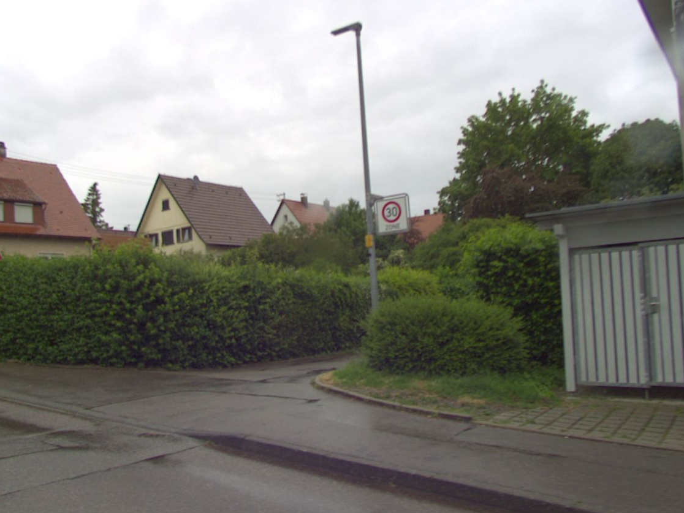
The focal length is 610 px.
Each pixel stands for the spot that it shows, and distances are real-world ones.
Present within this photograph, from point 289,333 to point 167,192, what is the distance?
32.7 m

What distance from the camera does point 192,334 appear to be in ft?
43.9

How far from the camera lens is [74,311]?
12.1 meters

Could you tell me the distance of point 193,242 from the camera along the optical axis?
144 feet

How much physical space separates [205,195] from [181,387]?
3694cm

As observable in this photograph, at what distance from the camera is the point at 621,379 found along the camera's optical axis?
25.1ft

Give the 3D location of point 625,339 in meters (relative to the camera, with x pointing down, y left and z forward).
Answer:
(0.97, -3.32, 7.62)

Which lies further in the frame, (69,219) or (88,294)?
(69,219)

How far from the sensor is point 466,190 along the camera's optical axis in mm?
37208

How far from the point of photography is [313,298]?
17.0 metres

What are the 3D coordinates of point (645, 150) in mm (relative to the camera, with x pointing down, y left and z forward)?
(-4796, -14127, 30760)

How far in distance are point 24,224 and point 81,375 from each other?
23.9m

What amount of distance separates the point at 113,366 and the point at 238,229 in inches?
1414

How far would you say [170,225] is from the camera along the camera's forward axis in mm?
45398

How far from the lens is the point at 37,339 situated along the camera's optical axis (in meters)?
12.0

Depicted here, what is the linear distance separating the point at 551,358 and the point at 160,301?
774 cm

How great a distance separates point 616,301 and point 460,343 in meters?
2.03

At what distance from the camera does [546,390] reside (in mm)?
8038

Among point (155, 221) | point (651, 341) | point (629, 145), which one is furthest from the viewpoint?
point (155, 221)

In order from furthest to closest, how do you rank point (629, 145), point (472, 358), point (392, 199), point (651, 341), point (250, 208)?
point (250, 208), point (629, 145), point (392, 199), point (472, 358), point (651, 341)

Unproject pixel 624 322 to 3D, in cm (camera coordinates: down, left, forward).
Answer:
(76, -332, 764)

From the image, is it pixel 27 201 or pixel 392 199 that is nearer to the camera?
pixel 392 199

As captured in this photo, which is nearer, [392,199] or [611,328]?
[611,328]
